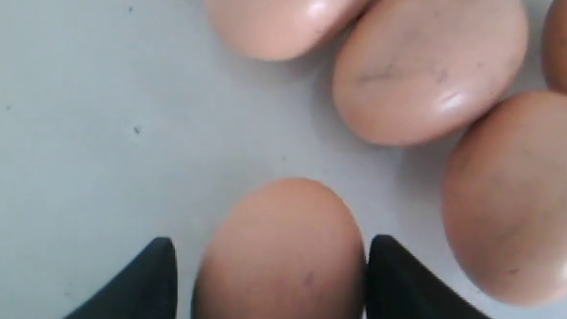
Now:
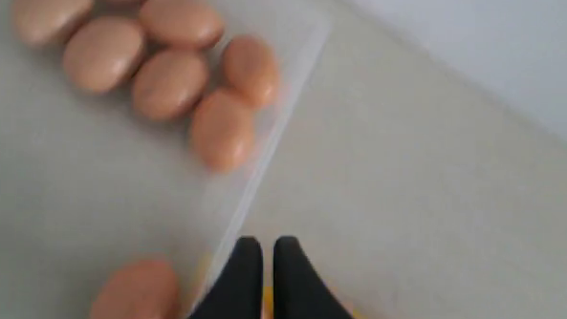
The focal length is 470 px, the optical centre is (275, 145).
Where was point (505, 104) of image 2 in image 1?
out of view
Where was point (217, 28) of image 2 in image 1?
out of view
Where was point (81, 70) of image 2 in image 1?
[238, 1]
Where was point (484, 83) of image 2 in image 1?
out of view
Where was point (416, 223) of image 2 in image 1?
out of view
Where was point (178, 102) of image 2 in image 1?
[449, 113]
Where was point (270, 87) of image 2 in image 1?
out of view
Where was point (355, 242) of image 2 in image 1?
out of view
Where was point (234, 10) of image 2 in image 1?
out of view
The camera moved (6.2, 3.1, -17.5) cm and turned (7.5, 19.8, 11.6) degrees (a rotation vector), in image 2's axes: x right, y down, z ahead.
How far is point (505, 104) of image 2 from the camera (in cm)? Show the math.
Match in image 1: out of view, so can't triangulate
Depth by eye ≈ 44.1 cm
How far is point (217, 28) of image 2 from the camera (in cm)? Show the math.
Match in image 1: out of view, so can't triangulate
Depth by eye ≈ 33.2 cm
